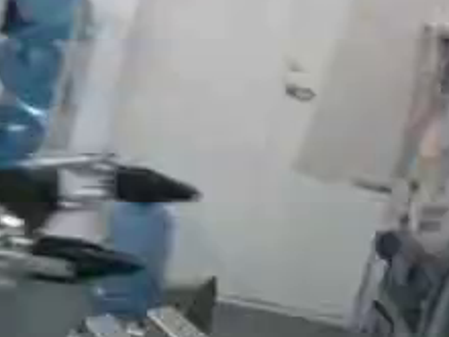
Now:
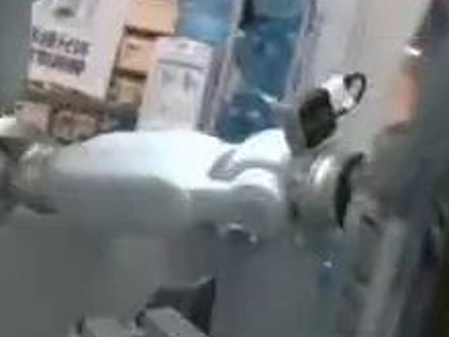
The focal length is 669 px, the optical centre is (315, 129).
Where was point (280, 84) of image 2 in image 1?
[47, 96]
